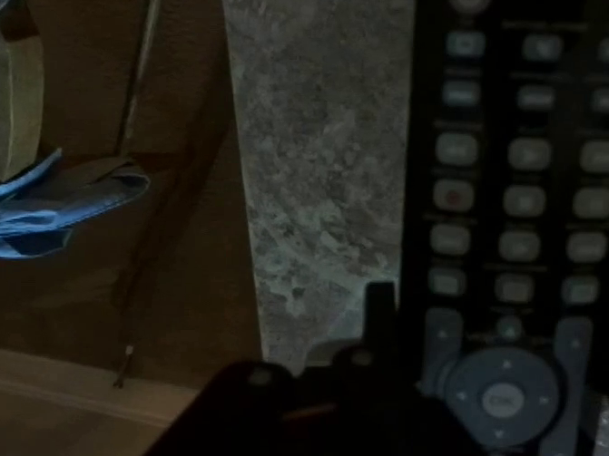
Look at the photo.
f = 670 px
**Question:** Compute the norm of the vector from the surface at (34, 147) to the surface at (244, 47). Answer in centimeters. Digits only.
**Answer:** 40.8

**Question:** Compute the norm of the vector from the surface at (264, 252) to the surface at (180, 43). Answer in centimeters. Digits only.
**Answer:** 66.4

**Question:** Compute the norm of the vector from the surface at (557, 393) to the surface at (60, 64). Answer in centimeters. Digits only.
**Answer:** 96.2

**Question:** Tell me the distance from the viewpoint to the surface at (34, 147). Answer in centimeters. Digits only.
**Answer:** 60.3

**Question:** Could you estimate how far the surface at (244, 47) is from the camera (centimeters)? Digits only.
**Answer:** 25.3

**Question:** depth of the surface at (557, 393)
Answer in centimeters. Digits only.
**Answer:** 14.2

